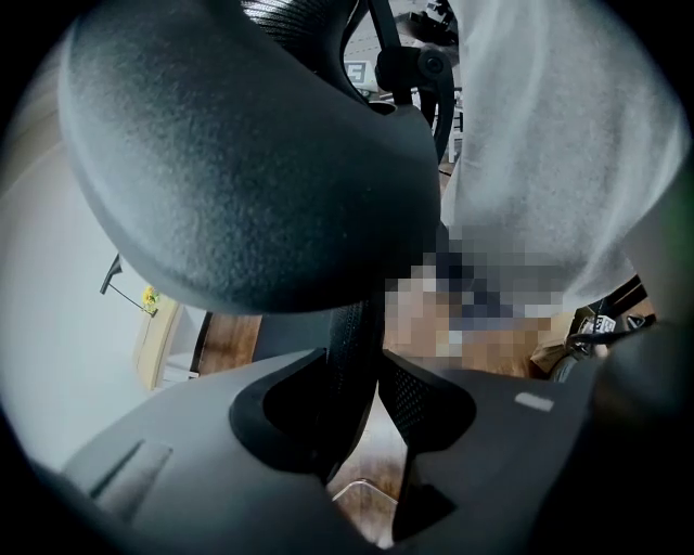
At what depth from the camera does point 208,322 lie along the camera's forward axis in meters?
1.601

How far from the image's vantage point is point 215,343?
141.9cm
